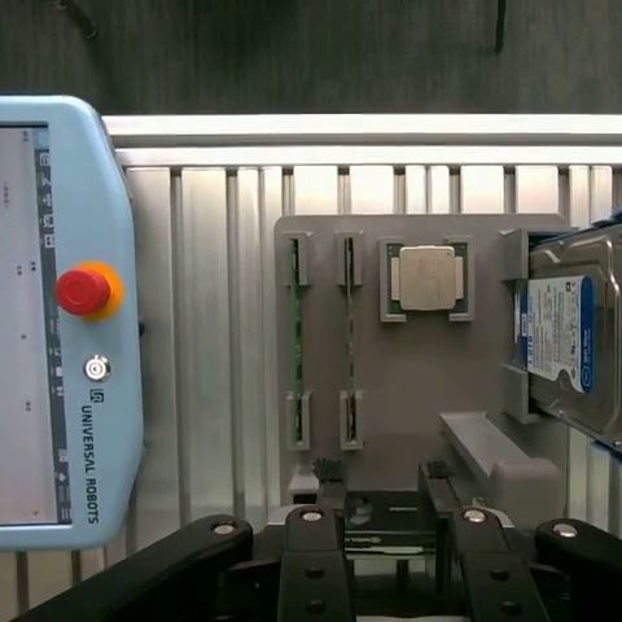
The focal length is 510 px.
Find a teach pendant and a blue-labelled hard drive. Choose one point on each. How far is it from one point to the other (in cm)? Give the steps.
Teach pendant: at (27, 312), depth ≈ 33.0 cm
Blue-labelled hard drive: at (579, 338), depth ≈ 26.0 cm
Gap in the image plane ≈ 33.0 cm
Depth gap = 33.0 - 26.0 = 7.0 cm
Total distance = √(gap in the image plane² + depth gap²) = √(33.0² + 7.0²) = 33.7 cm
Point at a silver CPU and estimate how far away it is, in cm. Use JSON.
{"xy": [426, 280], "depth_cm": 34.7}
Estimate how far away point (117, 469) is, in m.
0.334
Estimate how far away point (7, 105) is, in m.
0.318
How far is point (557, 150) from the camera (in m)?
0.370
